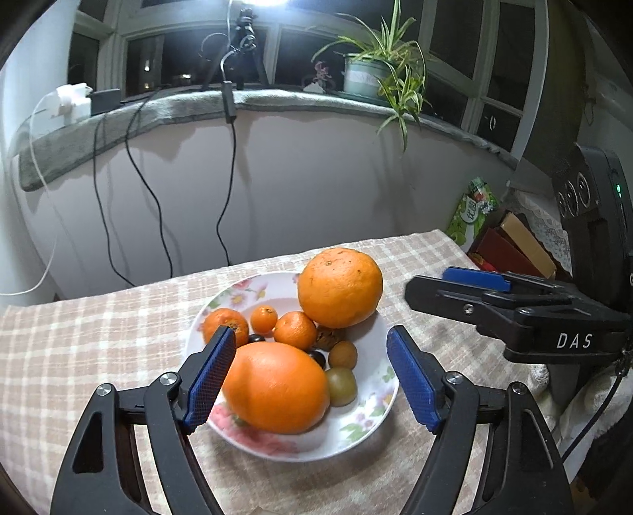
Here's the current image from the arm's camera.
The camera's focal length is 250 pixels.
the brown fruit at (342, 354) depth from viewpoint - 19.6 cm
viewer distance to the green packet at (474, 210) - 68.6 cm
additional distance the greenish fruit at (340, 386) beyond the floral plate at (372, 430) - 2.7 cm
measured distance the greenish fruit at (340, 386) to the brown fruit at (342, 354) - 3.4 cm
